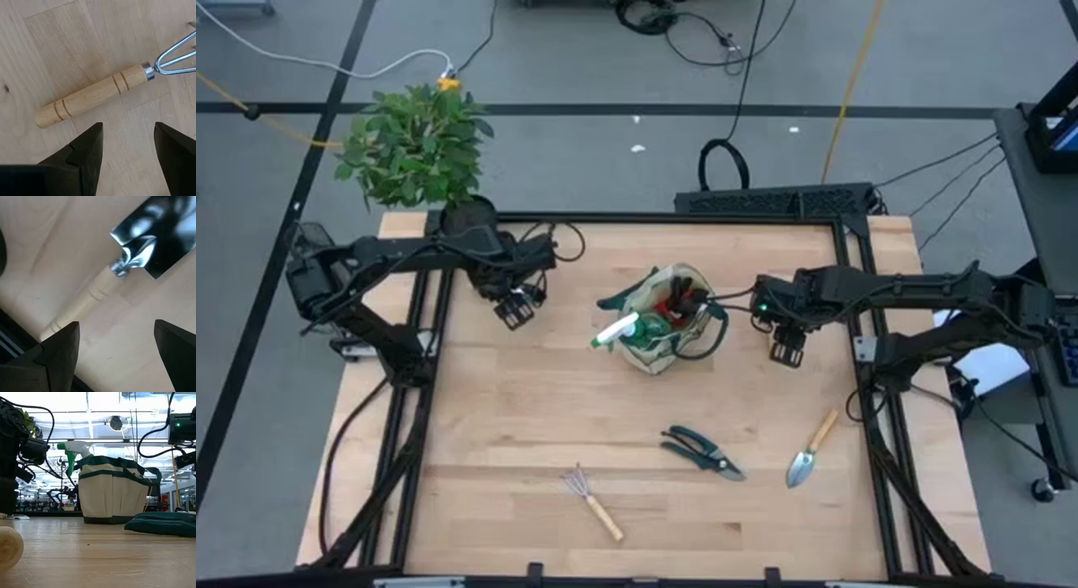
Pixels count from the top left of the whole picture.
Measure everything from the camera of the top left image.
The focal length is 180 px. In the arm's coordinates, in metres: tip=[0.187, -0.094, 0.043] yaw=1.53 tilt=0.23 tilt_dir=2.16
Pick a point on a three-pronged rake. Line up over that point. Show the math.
Three-pronged rake: pixel (115, 90)
Spot straight below the gripper: (112, 107)
Offset right in the picture ≈ -0.002 m
Offset up in the picture ≈ 0.020 m
Picture right, in the arm's axes = (cos(yaw), sin(yaw)) = (cos(1.53), sin(1.53)) = (0.041, 0.999)
Picture up, in the arm's axes = (-sin(yaw), cos(yaw)) = (-0.999, 0.041)
Move = offset right × picture right + offset up × picture up = -0.002 × (0.041, 0.999) + 0.020 × (-0.999, 0.041) = (-0.020, -0.001) m
Goal = tip + move = (0.187, -0.094) + (-0.020, -0.001) = (0.167, -0.095) m
Distance to move = √((-0.020)² + (-0.001)²) = 0.02002 m
Lined up before moving (within 0.02 m)? 0.02002 ≥ 0.02, so no
